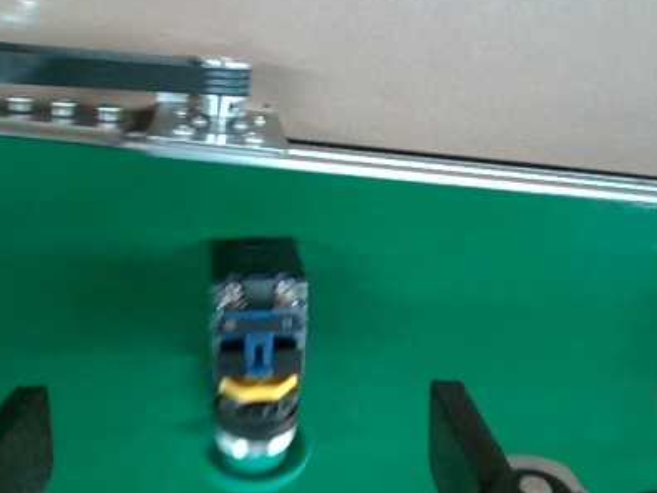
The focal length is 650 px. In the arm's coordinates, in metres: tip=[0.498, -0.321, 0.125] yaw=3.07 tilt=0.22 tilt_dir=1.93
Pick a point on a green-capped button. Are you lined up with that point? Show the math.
Green-capped button: pixel (259, 389)
Spot straight below the gripper: (239, 318)
Gap right in the image ≈ 0.006 m
Gap up in the image ≈ -0.025 m
Image right, in the arm's axes = (cos(yaw), sin(yaw)) = (cos(3.07), sin(3.07)) = (-0.997, 0.072)
Image up, in the arm's axes = (-sin(yaw), cos(yaw)) = (-0.072, -0.997)
Move = gap right · image right + gap up · image up = 0.006 · (-0.997, 0.072) + (-0.025) · (-0.072, -0.997) = (-0.004, 0.025) m
Target = tip + move = (0.498, -0.321) + (-0.004, 0.025) = (0.494, -0.296) m
Length of the move = √((-0.004)² + 0.025²) = 0.025 m
Lined up (within 0.02 m)? 0.025 ≥ 0.02, so no
